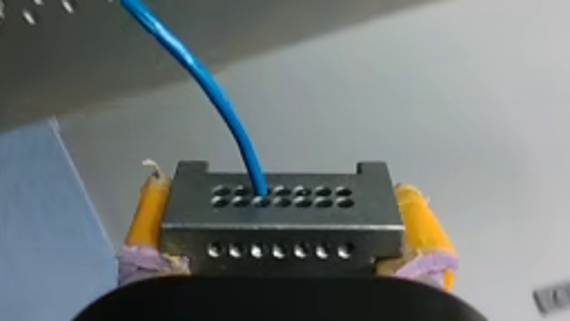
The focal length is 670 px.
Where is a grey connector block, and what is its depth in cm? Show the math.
Location: (279, 237)
Edge pixels: (163, 217), (401, 219)
Size in pixels = √((401 - 163)² + (219 - 217)²) = 238 px
Physical size ≈ 4.0 cm
Distance = focal length · physical size / size in pixels = 670 · 4.0 / 238 = 11.3 cm
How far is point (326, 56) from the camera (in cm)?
56.1
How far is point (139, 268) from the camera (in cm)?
11.3
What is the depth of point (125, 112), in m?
0.559
